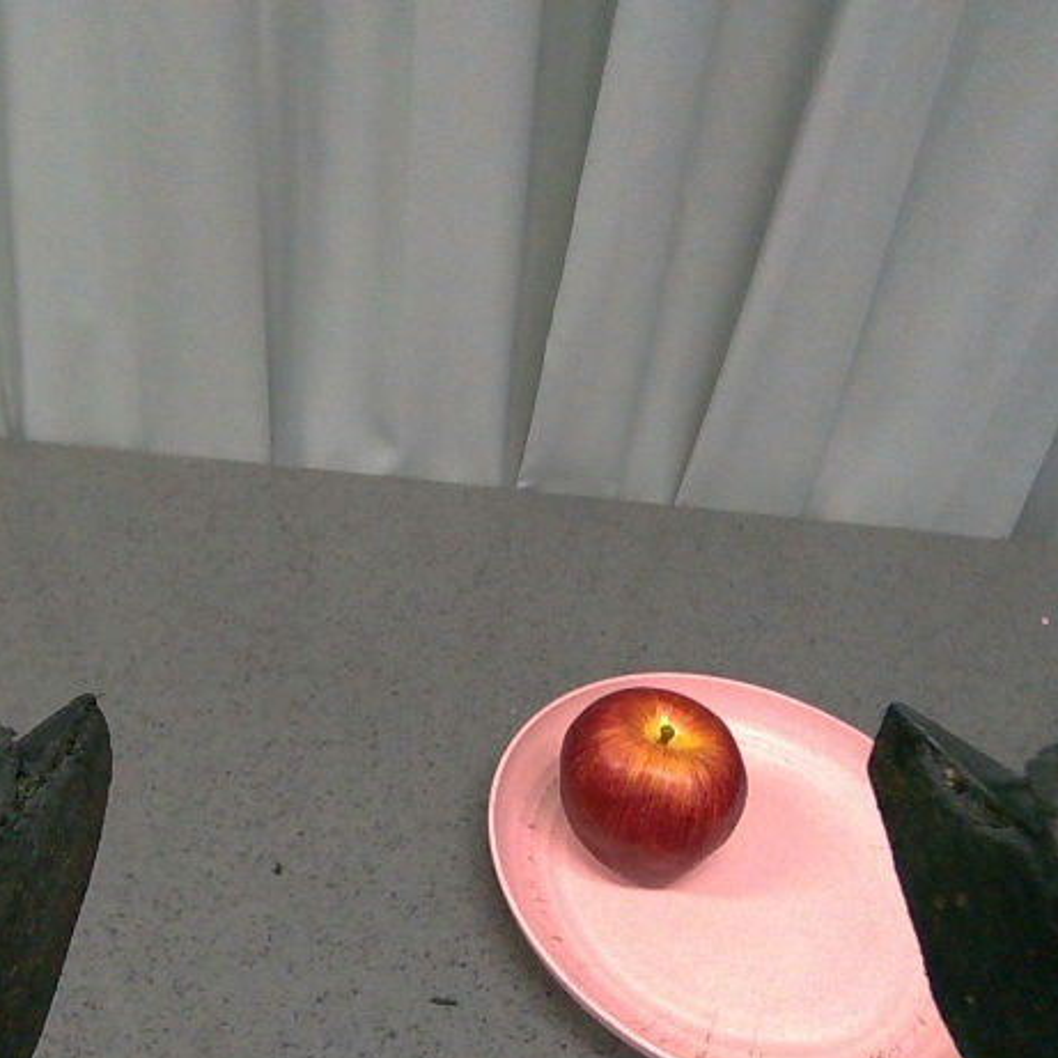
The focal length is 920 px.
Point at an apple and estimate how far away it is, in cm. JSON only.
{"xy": [652, 769], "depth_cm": 38.1}
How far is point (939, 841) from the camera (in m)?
0.087
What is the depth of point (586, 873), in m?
0.417
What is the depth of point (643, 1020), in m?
0.357
